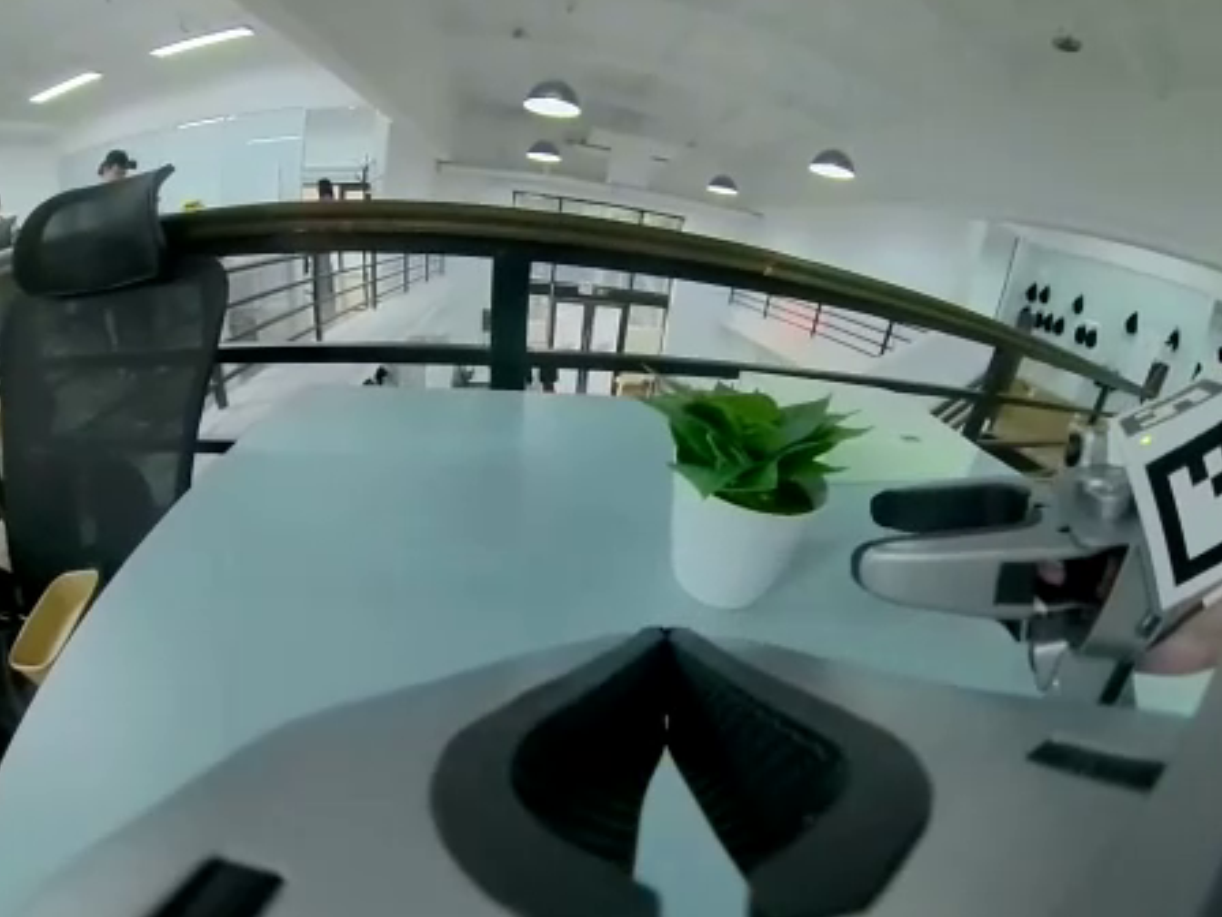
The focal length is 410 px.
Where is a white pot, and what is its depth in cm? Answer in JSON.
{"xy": [740, 514], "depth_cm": 22.4}
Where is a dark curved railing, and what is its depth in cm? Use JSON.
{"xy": [601, 230], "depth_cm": 59.0}
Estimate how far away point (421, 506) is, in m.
0.326
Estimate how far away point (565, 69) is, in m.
3.988
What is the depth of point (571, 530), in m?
0.335
